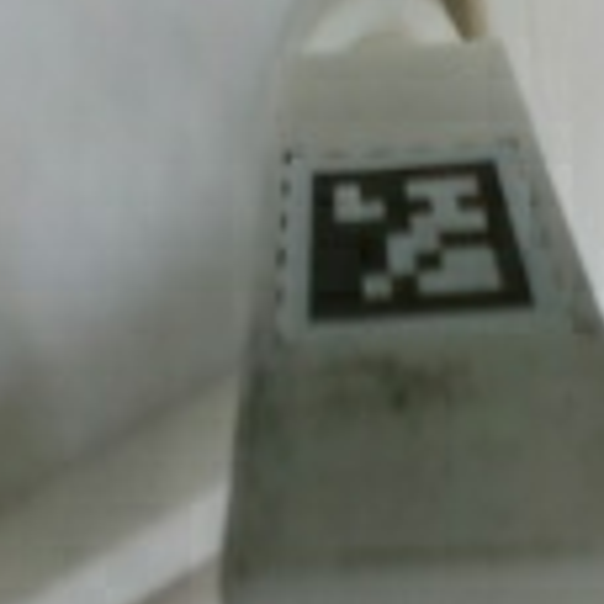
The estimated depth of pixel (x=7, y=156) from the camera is 146 millimeters.
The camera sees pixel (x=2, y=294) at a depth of 152 millimeters.
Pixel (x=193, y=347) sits 154 millimeters from the camera.
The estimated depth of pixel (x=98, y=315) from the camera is 152 millimeters.
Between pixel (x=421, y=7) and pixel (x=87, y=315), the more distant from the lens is pixel (x=87, y=315).
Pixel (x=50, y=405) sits 156 millimeters from the camera.
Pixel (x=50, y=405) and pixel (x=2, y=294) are 14 millimeters apart.
